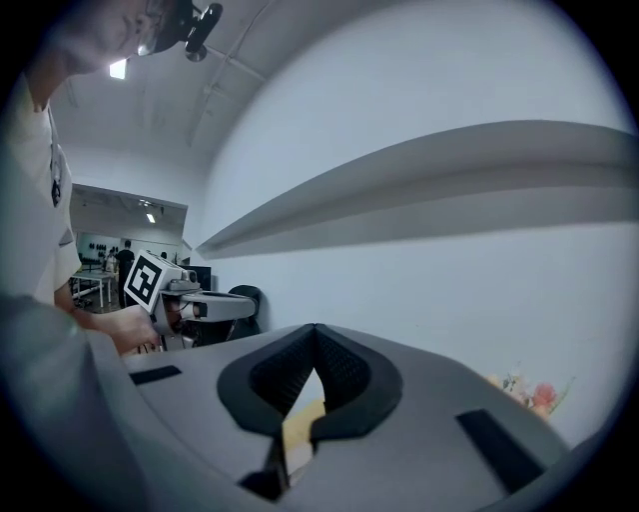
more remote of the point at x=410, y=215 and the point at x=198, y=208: The point at x=198, y=208.
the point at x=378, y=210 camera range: 41.7 centimeters.
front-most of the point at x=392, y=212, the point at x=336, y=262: The point at x=392, y=212.
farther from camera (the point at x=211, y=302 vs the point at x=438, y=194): The point at x=438, y=194.
